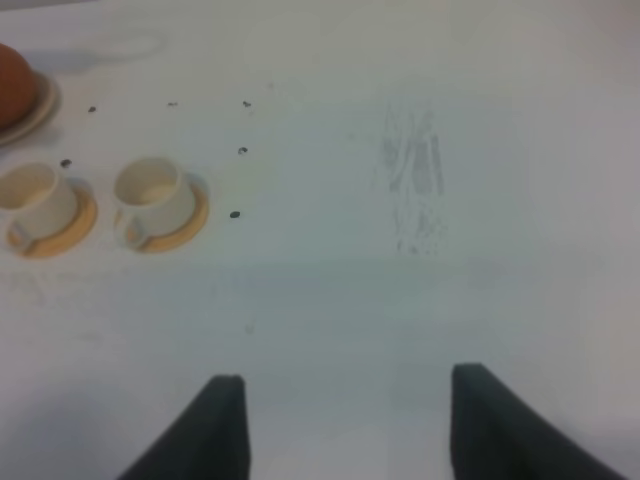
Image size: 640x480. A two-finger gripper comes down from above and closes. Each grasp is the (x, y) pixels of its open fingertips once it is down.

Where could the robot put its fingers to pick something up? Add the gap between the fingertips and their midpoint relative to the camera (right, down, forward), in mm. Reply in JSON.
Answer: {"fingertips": [[108, 233], [206, 189]], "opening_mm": 81, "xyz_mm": [-124, -26, 468]}

